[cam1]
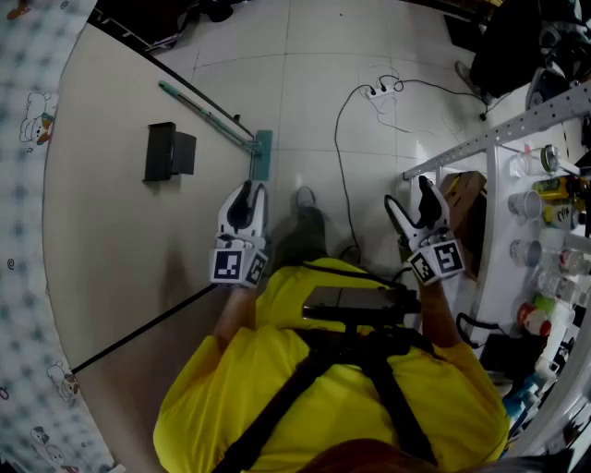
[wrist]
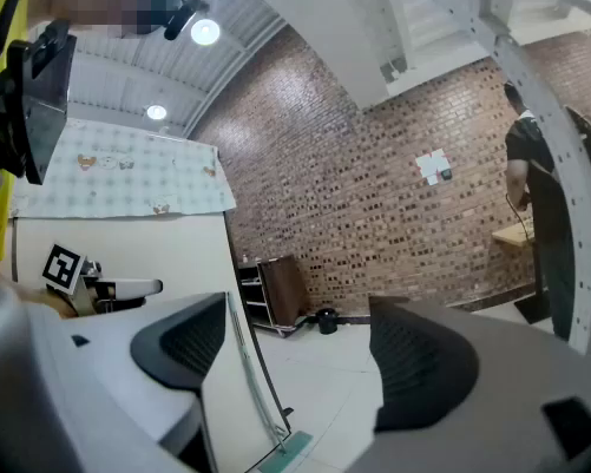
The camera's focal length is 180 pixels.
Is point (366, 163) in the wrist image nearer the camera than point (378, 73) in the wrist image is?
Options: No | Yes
No
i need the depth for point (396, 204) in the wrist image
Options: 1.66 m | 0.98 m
1.66 m
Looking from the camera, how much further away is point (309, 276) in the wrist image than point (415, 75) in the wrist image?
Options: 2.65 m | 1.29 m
1.29 m
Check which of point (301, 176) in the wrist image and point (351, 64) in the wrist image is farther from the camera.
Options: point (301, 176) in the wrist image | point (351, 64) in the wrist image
point (301, 176) in the wrist image
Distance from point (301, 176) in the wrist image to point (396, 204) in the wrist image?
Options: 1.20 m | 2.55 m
1.20 m
